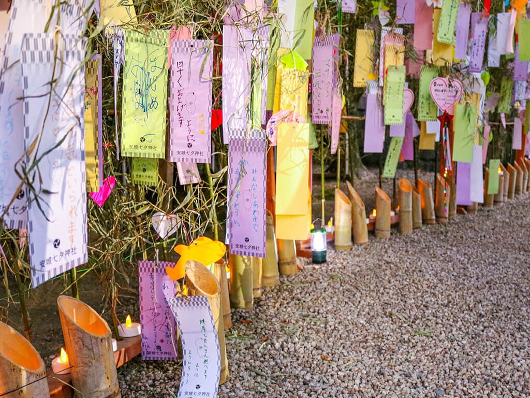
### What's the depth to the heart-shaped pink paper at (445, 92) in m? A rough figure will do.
The depth of the heart-shaped pink paper at (445, 92) is 2.9 m.

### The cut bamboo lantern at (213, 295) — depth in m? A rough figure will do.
The cut bamboo lantern at (213, 295) has a depth from the camera of 1.7 m.

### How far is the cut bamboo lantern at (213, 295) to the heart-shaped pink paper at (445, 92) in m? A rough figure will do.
The real-world distance between the cut bamboo lantern at (213, 295) and the heart-shaped pink paper at (445, 92) is approximately 1.5 m.

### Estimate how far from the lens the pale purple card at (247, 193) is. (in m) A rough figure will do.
Seen from the camera, the pale purple card at (247, 193) lies at a depth of 1.7 m.

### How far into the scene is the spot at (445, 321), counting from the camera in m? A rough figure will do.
The z-distance from the camera to the spot at (445, 321) is 2.2 m.

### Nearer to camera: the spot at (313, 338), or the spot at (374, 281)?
Looking at the spot at (313, 338) and the spot at (374, 281), the camera sits closer to the spot at (313, 338).

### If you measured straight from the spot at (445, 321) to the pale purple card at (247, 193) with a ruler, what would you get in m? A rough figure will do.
Measured in 3D, the distance from the spot at (445, 321) to the pale purple card at (247, 193) is 0.8 m.

